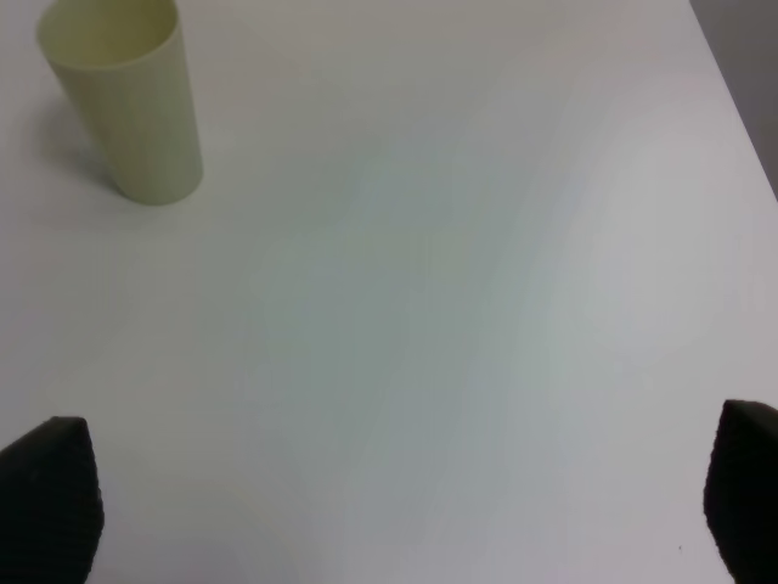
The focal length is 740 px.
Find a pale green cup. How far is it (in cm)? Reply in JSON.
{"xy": [127, 99], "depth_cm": 38.0}
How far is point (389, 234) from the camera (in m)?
0.462
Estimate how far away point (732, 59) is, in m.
0.744
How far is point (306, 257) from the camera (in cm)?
44.6
